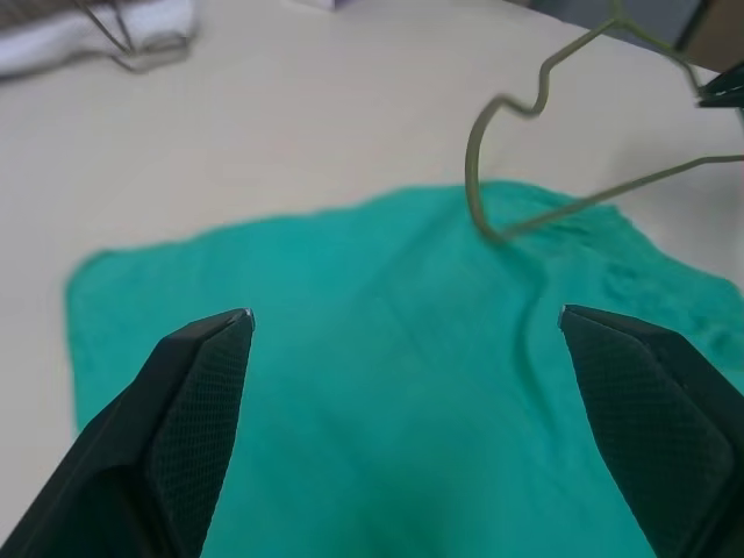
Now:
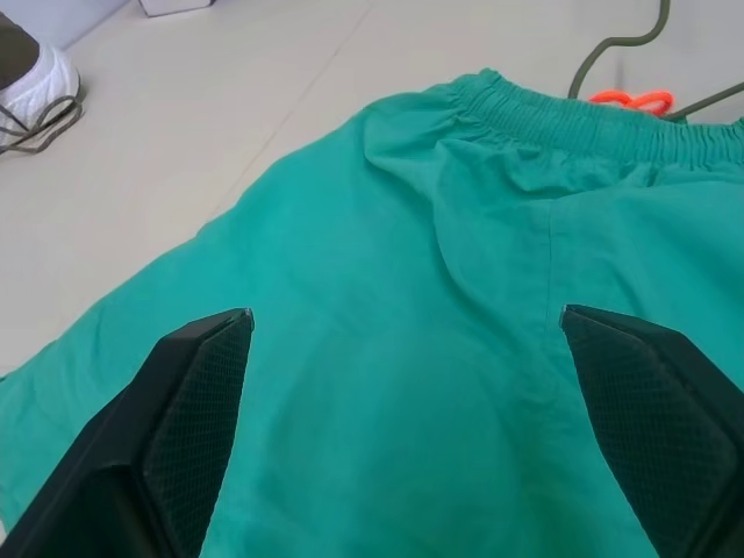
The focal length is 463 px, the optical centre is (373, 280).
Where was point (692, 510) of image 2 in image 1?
on the gripper
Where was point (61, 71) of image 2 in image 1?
[184, 11]
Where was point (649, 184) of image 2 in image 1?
hidden
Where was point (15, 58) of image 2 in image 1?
out of view
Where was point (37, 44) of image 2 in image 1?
out of view
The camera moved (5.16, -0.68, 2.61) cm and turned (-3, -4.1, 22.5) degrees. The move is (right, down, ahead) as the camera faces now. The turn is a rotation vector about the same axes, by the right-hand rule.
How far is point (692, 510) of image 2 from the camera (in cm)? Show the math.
Match in image 1: it moves with the camera, so can't triangulate
Depth ≈ 6.5 cm
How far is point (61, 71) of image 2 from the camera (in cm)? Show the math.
Match in image 1: (184, 11)
Lens distortion: too large to triangulate
Depth ≈ 46.6 cm
